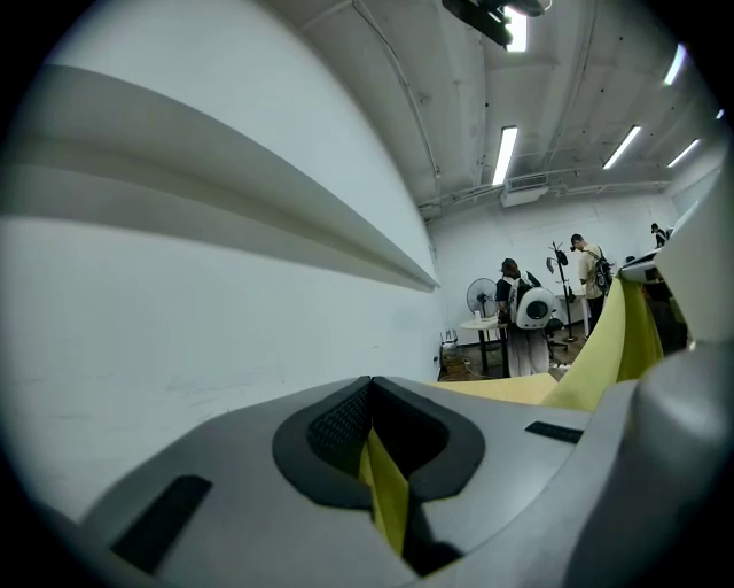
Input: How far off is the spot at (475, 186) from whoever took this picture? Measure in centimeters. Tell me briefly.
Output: 250 cm or so.
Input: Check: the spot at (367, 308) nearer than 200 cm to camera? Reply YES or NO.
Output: YES
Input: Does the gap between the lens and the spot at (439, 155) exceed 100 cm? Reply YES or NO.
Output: YES
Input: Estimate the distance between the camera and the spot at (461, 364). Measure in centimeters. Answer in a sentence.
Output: It's about 229 cm away.
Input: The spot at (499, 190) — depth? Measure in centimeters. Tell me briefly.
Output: 260 cm from the camera.
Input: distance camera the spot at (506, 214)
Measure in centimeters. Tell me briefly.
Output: About 290 cm from the camera.
